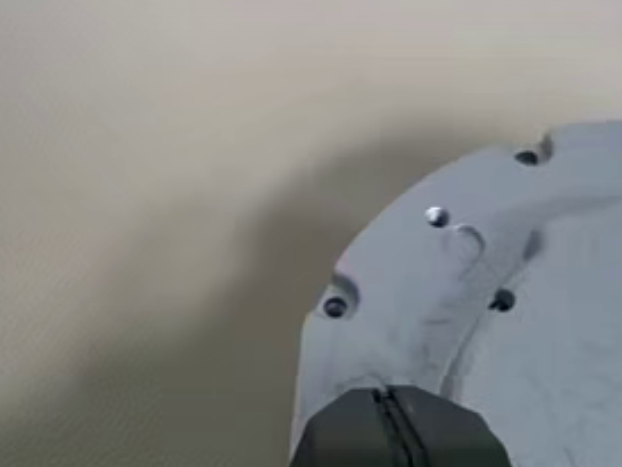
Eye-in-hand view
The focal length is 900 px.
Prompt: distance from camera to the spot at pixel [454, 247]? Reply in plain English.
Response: Its depth is about 0.112m.

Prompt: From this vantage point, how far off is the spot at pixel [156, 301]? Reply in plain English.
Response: Roughly 0.138m.

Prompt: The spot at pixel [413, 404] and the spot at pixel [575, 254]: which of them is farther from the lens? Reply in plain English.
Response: The spot at pixel [575, 254] is further.

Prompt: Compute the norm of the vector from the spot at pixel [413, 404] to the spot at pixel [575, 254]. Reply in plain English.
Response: Roughly 0.036m.

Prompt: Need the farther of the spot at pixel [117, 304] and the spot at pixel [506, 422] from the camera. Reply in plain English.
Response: The spot at pixel [117, 304] is further.

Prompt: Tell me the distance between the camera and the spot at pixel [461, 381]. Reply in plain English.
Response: The depth is 0.100m.

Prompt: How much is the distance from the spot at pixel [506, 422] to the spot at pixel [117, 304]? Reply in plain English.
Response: It comes to 0.065m.

